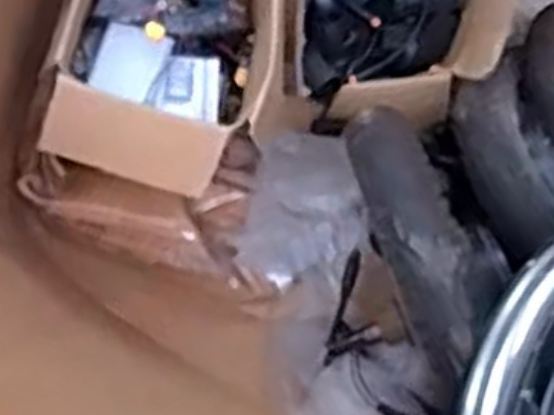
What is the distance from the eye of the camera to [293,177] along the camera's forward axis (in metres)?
1.201

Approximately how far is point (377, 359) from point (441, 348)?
0.867 ft

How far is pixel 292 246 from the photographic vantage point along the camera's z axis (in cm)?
123.4

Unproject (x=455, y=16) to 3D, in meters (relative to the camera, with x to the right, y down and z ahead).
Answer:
(0.191, -0.205, 1.191)

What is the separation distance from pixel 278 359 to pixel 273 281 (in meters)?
0.084

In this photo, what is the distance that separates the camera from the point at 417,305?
34.64 inches

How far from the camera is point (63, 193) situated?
1.147 m

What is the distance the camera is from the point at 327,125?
1.168m

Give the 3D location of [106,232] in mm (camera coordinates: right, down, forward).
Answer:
(-180, 26, 1189)

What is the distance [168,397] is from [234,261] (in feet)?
0.620

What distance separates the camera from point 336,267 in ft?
4.072

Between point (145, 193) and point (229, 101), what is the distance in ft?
0.420

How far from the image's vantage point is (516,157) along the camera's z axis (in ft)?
3.361

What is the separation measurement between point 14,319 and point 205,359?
1.018ft

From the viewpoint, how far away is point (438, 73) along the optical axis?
45.67 inches

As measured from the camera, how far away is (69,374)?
0.989m

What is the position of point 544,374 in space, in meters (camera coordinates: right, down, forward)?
(0.181, 0.113, 0.774)

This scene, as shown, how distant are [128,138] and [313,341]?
0.359m
